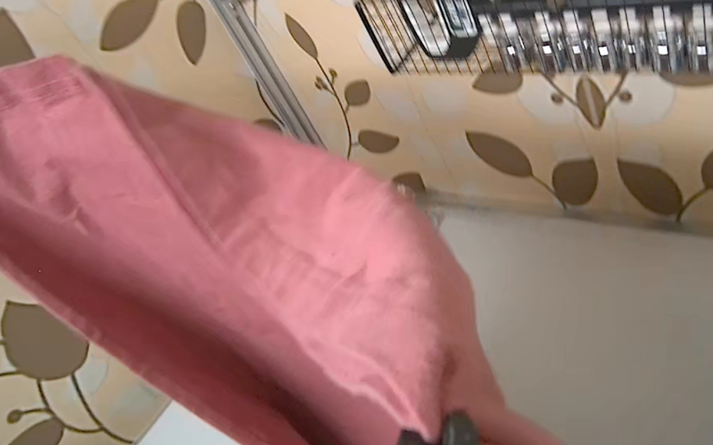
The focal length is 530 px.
The scene depth at pixel (442, 23) is 471 millimetres.
Along the camera's viewing axis, pixel (520, 208) is 802 millimetres out.
The depth of pixel (619, 346) is 570 millimetres.
Comparing how far pixel (498, 187) and pixel (609, 377) are from the camera, the nearer is pixel (609, 377).
The z-distance from the camera to pixel (683, 347) is 530 millimetres.
Seen from the camera, pixel (698, 174) lies at a depth of 584 millimetres.
